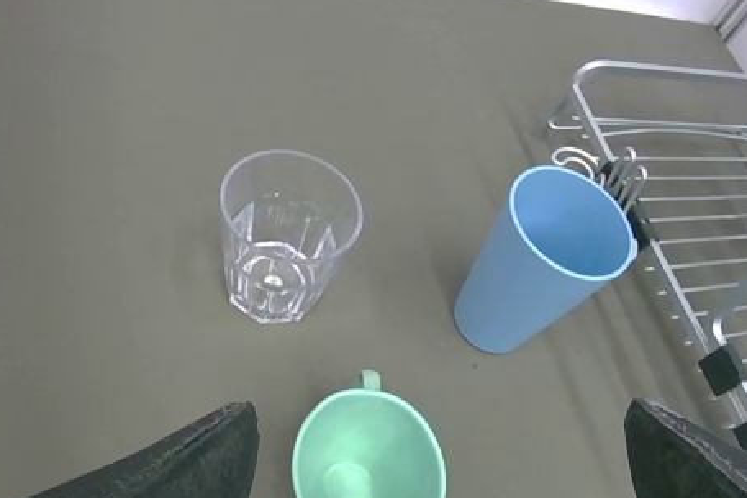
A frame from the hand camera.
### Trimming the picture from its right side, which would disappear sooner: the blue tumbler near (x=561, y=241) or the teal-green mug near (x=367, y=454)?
the blue tumbler

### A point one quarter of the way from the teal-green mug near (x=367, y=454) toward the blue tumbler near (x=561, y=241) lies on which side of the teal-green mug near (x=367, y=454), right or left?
right

